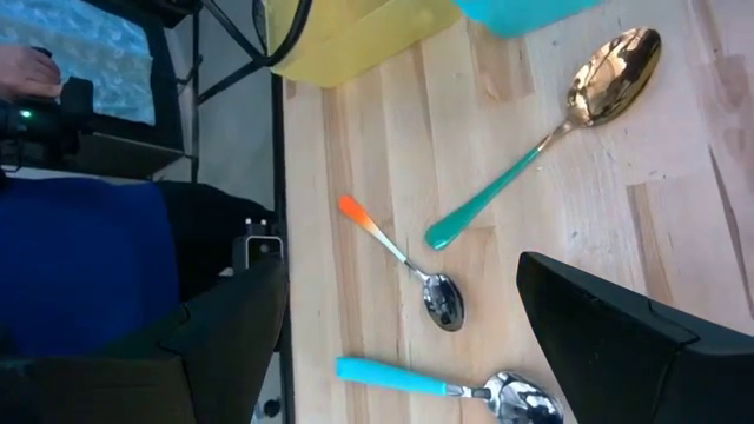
[request] Move the jaws to point at the gold spoon located at column 554, row 130: how far each way, in centimeters?
[reply] right 11.7 centimeters, up 1.4 centimeters
[request] Move the jaws to point at the light blue handle located at column 436, row 383: how far each way, in centimeters?
[reply] right 3.7 centimeters, down 17.1 centimeters
[request] How far left or right of the fingertips is the orange handle located at column 358, row 214, in centimeters?
[reply] left 2.6 centimeters
[request] how far do I still have to push forward to be even with the orange handle located at column 358, row 214
(in centimeters)
[reply] 24.7 centimeters
